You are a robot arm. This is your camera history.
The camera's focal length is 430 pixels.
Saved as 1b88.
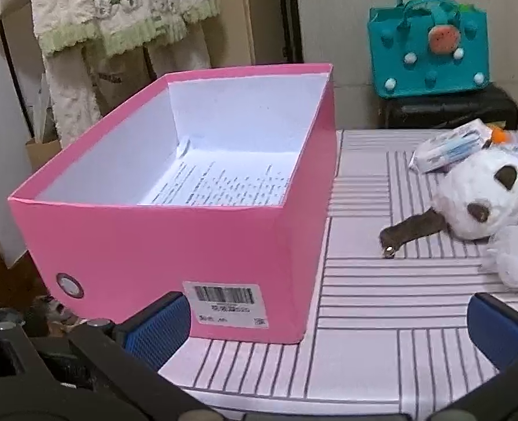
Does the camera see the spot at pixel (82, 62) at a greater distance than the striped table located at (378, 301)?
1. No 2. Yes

2.

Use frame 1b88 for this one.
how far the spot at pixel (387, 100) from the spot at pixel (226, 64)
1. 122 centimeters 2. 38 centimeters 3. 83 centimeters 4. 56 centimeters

4.

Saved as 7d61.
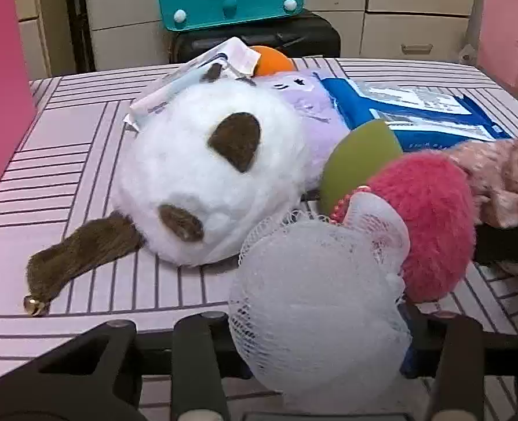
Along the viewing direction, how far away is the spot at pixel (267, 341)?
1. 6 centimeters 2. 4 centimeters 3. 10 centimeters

3.

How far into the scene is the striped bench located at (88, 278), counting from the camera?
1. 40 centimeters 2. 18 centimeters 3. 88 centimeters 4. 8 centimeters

2.

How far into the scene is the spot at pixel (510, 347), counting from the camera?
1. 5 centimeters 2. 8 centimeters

2.

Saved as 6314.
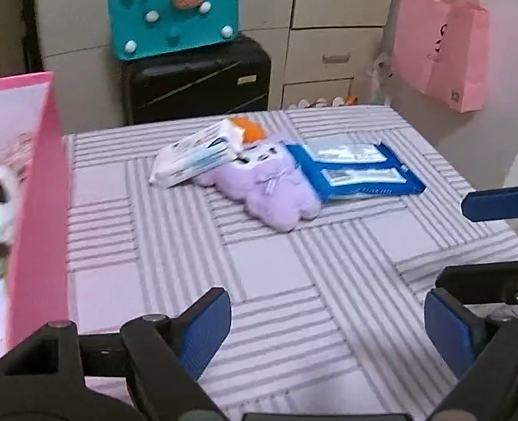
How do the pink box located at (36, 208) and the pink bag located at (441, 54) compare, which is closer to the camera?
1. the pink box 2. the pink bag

1.

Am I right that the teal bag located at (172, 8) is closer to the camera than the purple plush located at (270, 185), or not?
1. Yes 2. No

2.

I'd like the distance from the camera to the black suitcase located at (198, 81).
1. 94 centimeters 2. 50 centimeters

1.

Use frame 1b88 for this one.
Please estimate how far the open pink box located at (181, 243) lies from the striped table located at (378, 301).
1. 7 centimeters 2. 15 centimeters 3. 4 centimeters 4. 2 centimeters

2.

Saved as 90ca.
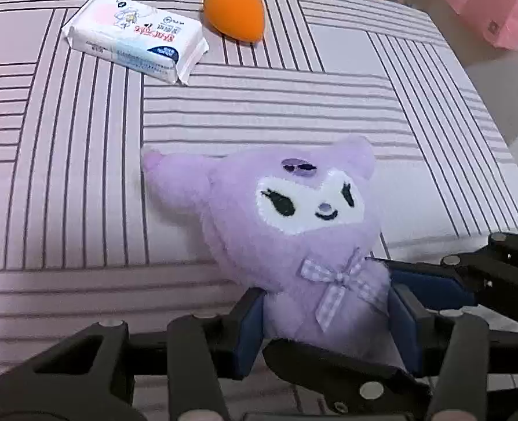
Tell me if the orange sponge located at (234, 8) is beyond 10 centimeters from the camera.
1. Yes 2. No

1.

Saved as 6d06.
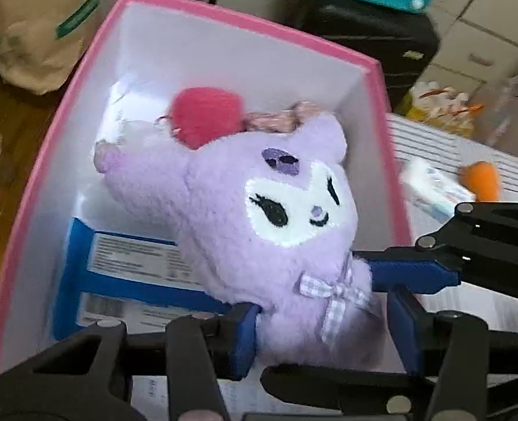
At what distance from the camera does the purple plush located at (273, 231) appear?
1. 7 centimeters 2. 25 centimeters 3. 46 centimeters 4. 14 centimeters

4.

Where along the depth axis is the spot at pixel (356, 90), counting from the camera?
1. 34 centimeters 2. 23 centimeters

1.

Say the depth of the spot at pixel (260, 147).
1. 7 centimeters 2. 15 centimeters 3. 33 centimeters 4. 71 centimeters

2.

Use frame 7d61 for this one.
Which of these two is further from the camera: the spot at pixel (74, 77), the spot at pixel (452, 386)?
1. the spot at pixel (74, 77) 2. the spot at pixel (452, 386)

1.

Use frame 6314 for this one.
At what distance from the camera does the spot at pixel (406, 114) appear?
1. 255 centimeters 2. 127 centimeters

2.

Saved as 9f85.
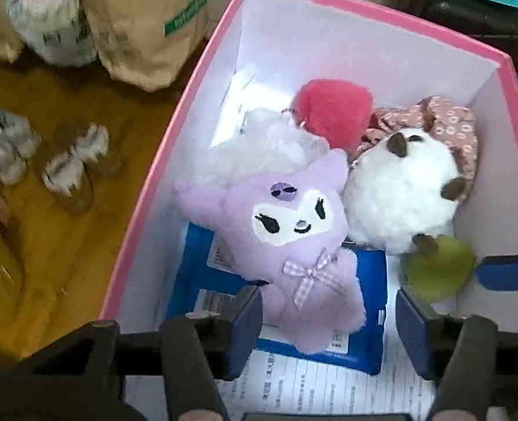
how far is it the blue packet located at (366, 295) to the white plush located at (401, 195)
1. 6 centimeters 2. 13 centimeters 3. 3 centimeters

1.

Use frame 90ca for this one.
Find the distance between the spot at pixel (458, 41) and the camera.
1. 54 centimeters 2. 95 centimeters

2.

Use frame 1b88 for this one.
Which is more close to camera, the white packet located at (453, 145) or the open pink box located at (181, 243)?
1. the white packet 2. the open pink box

2.

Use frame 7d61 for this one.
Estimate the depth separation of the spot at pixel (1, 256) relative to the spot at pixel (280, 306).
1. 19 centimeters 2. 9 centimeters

2.

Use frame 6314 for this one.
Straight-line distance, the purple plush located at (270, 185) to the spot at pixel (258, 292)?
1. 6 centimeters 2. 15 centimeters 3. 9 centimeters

3.

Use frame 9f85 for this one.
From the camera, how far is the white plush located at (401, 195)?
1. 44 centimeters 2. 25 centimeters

2.

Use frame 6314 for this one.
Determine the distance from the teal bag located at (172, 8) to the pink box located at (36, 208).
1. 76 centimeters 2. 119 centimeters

1.

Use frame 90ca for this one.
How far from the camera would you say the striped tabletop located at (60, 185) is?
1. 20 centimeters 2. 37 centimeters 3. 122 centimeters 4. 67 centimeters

1.

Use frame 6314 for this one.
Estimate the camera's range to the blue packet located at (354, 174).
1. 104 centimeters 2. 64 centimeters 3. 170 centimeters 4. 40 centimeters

4.

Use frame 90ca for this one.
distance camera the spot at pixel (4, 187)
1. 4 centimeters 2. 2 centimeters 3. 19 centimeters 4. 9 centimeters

3.

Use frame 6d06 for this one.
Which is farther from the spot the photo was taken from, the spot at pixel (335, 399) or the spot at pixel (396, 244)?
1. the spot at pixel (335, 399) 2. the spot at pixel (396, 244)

2.

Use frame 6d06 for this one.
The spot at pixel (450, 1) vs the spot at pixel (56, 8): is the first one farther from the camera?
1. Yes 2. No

1.

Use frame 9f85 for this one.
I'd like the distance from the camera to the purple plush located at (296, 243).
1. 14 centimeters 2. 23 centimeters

2.

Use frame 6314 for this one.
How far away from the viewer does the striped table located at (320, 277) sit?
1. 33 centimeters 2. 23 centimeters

1.

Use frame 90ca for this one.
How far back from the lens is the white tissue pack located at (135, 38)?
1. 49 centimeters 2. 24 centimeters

2.

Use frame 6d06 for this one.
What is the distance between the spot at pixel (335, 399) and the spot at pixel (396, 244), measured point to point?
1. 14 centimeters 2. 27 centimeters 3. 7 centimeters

1.

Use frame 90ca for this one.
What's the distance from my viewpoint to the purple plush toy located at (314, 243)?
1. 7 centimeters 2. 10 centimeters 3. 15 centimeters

3.

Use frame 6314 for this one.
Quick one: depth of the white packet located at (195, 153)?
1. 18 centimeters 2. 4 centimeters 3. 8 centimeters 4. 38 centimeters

4.

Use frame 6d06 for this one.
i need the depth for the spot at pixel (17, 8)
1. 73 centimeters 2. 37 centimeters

1.

